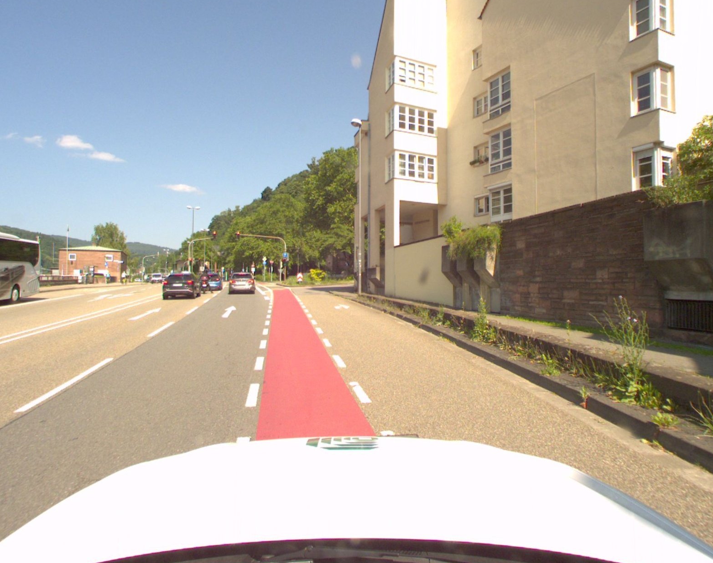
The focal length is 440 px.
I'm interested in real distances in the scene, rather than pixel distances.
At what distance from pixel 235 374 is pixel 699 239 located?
8326 millimetres

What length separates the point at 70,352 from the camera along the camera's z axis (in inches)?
344

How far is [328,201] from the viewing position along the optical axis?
6682cm

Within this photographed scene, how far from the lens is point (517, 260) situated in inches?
536

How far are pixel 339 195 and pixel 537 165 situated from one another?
44246 mm

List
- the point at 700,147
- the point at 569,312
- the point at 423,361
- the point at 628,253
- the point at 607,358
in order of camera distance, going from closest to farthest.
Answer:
the point at 607,358, the point at 423,361, the point at 628,253, the point at 569,312, the point at 700,147

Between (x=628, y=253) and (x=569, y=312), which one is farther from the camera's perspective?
(x=569, y=312)

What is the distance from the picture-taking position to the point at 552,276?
12265mm

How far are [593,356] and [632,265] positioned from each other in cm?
521

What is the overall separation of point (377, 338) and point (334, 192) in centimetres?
5382

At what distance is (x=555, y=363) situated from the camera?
653cm

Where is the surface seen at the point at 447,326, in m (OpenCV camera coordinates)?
(2.26, 1.11, 11.28)

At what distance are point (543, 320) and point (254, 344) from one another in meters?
7.86

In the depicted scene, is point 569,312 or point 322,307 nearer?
point 569,312

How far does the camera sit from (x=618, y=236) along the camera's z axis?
33.4 feet

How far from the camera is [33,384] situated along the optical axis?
246 inches

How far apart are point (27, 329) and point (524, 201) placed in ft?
63.2

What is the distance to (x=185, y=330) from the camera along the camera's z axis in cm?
1194

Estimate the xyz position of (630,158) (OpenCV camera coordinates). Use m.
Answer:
(9.58, -4.29, 15.95)

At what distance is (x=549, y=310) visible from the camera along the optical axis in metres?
12.4

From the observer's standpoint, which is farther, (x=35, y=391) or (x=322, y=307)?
(x=322, y=307)

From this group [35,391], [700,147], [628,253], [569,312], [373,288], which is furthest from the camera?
[373,288]

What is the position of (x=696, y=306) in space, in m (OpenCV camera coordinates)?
(6.45, 0.47, 8.77)
